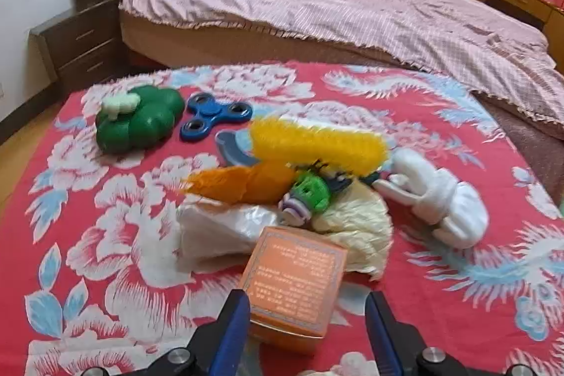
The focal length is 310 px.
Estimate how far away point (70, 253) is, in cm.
17.4
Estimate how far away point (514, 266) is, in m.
0.200
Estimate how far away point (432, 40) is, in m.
0.626
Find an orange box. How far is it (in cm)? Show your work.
Position in the image: (291, 279)
Endpoints: (243, 272), (334, 302)
Span in the image = sqrt((334 - 243)**2 + (302 - 272)**2) = 96 px
Physical span ~ 4.3 cm
Distance = focal length * physical span / span in the image = 310 * 4.3 / 96 = 13.9 cm
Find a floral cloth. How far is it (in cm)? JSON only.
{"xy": [87, 281], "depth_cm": 16.4}
